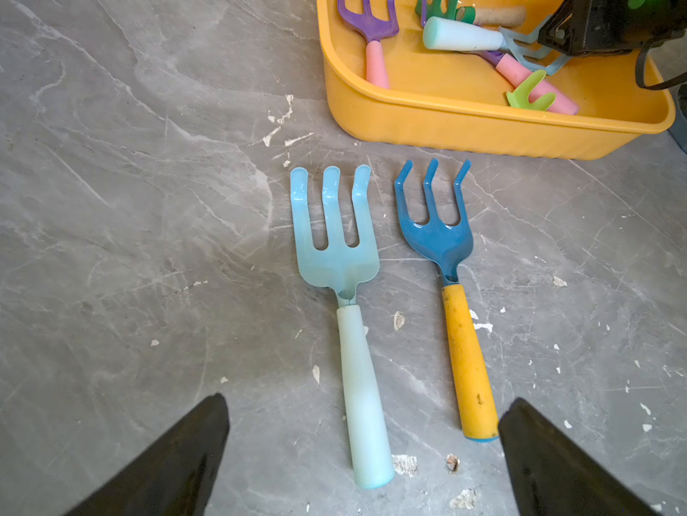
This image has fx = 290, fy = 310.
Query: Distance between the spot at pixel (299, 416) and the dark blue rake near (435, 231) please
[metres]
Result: 0.170 m
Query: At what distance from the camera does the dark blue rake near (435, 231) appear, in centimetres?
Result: 24.8 cm
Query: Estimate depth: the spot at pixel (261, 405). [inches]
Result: 7.7 in
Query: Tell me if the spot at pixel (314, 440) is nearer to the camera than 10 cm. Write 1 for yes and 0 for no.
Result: 0
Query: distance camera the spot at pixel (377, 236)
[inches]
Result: 9.7 in
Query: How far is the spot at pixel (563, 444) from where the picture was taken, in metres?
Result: 0.071 m
